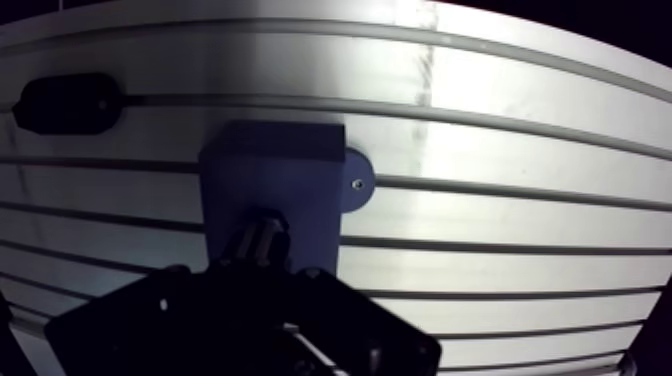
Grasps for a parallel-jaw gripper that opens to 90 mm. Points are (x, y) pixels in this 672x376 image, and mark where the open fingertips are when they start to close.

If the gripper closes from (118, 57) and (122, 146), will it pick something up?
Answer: No

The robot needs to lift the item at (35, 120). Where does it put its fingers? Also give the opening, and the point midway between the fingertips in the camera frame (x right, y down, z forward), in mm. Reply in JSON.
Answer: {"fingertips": [[61, 61], [69, 144]], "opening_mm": 67, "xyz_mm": [-207, -73, 237]}

